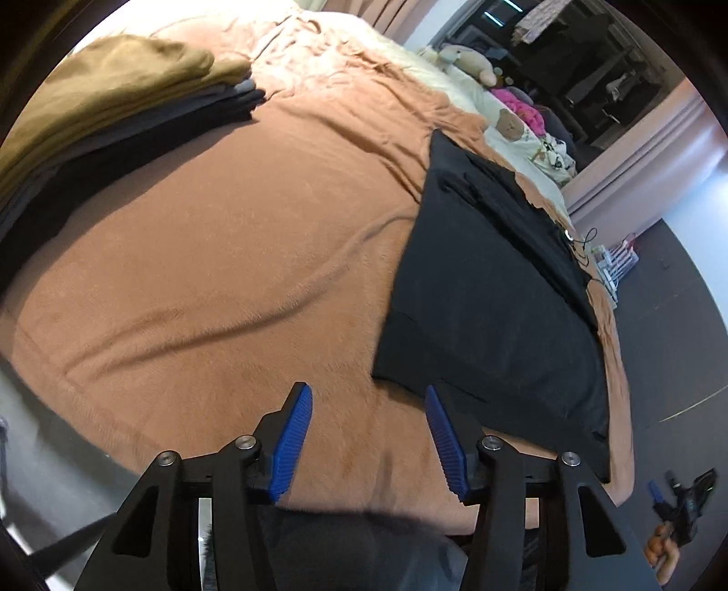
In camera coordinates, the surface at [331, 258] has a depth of 20.0 cm.
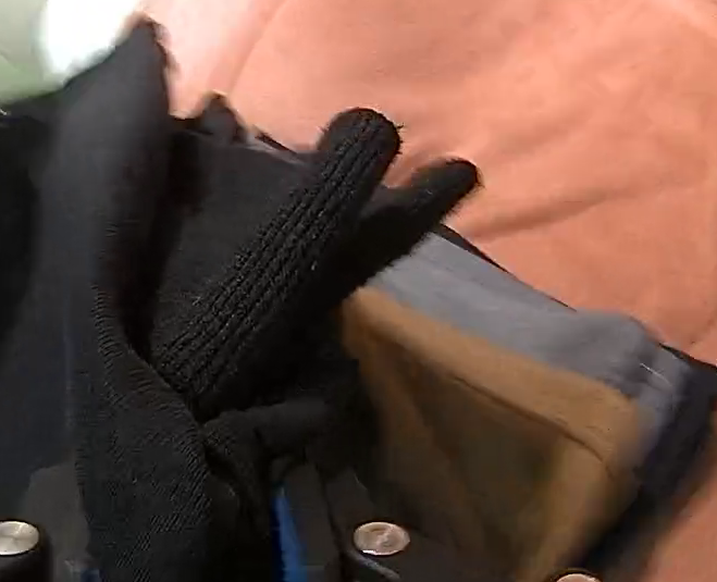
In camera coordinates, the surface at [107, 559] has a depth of 7.8 cm.
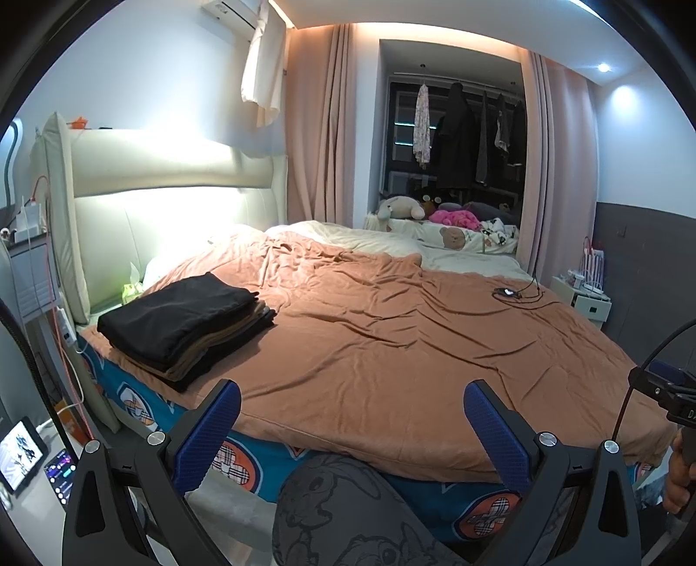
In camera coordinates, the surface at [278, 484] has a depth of 40.7 cm.
